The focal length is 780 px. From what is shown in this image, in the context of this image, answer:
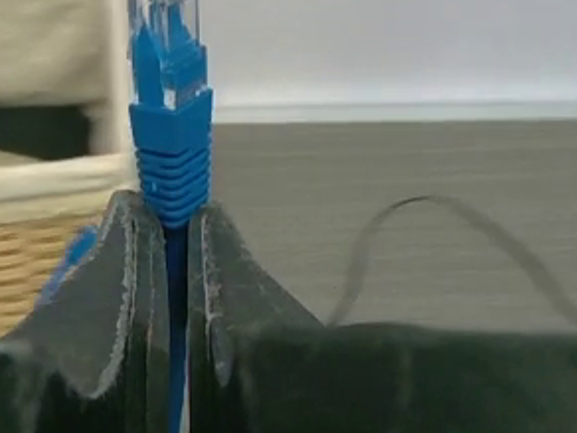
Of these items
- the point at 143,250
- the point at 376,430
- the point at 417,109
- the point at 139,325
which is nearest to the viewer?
the point at 376,430

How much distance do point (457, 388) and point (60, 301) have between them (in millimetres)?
65

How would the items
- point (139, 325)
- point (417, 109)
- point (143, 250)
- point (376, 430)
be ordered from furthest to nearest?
point (417, 109), point (143, 250), point (139, 325), point (376, 430)

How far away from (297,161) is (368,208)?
0.264 ft

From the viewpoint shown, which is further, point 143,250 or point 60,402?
point 143,250

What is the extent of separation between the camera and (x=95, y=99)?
71.7cm

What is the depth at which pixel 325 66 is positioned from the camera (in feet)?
2.462

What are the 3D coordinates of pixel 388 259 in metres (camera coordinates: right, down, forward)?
(0.079, 0.033, 0.651)

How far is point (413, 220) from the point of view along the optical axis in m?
0.679

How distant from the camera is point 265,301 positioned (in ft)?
0.307

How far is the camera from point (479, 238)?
0.671m

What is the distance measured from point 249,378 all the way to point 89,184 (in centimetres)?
44.0

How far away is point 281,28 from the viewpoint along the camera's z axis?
0.711m

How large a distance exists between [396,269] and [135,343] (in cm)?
57.5

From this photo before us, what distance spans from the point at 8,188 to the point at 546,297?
0.416 meters

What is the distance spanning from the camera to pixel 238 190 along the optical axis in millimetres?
688

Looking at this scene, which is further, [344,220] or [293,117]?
[293,117]

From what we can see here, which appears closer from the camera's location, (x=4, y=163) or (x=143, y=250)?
(x=143, y=250)

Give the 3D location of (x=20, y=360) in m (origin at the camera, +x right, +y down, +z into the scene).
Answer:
(-0.013, 0.007, 0.036)

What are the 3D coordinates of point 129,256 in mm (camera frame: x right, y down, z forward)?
(-22, 5, 107)

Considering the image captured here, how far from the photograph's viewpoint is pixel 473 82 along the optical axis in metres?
0.782

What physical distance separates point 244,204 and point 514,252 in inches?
8.86

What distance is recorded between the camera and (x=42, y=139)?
68.5 centimetres
